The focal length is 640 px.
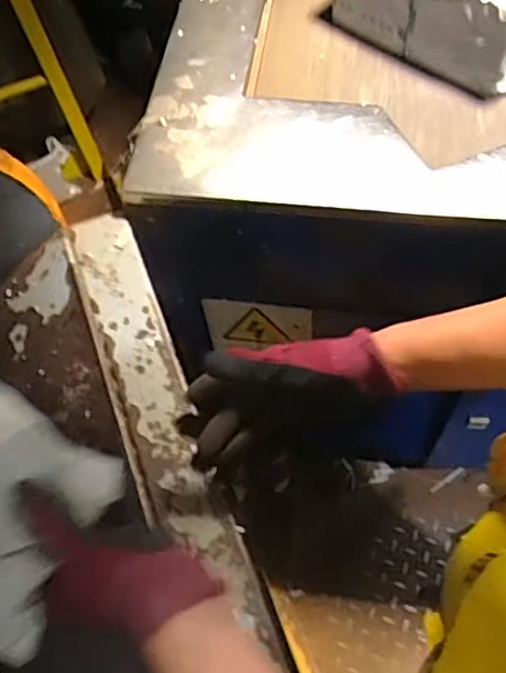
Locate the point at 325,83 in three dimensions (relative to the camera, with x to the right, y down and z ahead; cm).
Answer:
(9.4, -33.2, 80.8)

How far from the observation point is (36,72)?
148.5cm

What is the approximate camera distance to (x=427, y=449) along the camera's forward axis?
1197mm

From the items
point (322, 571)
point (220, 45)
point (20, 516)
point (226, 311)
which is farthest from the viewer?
point (322, 571)

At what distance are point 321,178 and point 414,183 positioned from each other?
0.097 meters

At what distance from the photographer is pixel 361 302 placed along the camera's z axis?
0.800m

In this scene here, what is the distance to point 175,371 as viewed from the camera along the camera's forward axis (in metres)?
0.609

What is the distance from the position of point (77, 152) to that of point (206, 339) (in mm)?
1045

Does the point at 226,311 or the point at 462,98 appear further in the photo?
the point at 226,311

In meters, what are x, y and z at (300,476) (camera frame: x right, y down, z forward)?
(0.101, 0.286, 1.369)

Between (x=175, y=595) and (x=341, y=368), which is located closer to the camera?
(x=175, y=595)

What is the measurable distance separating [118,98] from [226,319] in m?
1.171

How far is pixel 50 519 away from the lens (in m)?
0.444

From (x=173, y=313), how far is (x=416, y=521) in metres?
0.743

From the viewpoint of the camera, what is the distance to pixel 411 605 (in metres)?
1.280

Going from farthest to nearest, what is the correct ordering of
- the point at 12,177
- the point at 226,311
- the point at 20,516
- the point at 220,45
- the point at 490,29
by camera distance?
the point at 226,311 → the point at 220,45 → the point at 490,29 → the point at 12,177 → the point at 20,516

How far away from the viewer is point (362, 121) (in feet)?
2.303

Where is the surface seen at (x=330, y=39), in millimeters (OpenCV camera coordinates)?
(101, -389, 801)

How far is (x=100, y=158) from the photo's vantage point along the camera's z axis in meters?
1.743

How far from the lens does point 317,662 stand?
1250 millimetres

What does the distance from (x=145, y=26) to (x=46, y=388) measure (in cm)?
158.3

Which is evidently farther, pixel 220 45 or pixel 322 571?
pixel 322 571

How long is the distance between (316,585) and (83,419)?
851mm
